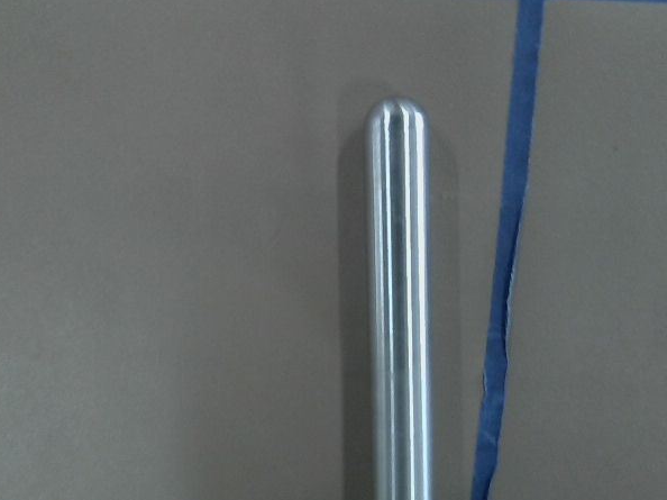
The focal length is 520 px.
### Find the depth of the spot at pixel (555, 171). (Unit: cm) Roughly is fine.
21 cm

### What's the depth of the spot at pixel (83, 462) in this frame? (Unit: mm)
231 mm

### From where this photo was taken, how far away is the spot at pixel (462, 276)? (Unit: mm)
213 mm

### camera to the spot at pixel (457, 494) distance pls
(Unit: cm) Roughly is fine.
23 cm

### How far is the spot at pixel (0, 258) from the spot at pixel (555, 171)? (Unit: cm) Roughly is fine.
23 cm

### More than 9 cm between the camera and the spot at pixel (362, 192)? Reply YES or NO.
YES

